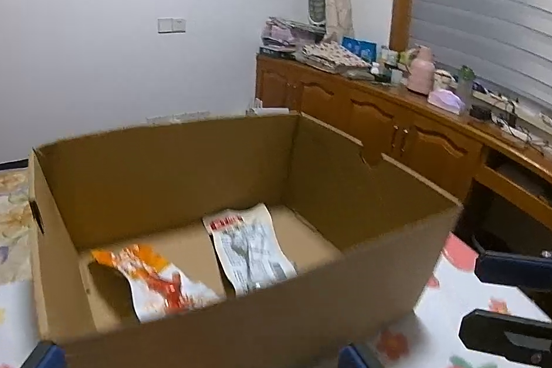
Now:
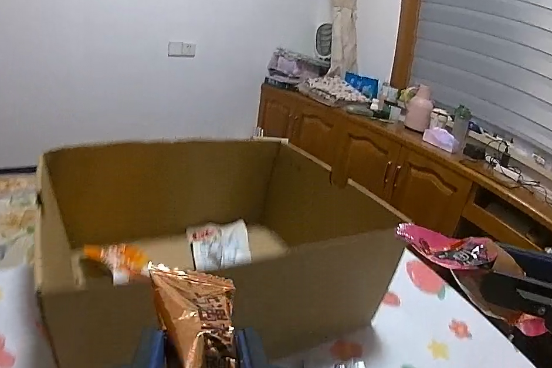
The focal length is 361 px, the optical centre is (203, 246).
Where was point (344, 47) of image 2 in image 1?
[339, 12]
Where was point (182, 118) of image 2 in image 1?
[177, 95]
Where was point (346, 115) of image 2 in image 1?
[348, 81]
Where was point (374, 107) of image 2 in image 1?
[375, 71]
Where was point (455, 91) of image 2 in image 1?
[456, 51]
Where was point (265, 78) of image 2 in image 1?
[260, 48]
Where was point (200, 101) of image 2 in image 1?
[195, 77]
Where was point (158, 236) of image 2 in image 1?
[172, 229]
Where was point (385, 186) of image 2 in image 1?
[392, 152]
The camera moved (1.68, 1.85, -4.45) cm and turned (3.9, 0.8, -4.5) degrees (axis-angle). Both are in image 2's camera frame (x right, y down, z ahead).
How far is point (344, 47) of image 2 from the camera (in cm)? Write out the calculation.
Match in image 1: (339, 12)
Lens distortion: too large to triangulate
Depth by eye ≈ 179.2 cm
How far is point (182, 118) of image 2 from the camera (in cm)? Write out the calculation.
Match in image 1: (177, 95)
Lens distortion: too large to triangulate
Depth by eye ≈ 214.8 cm
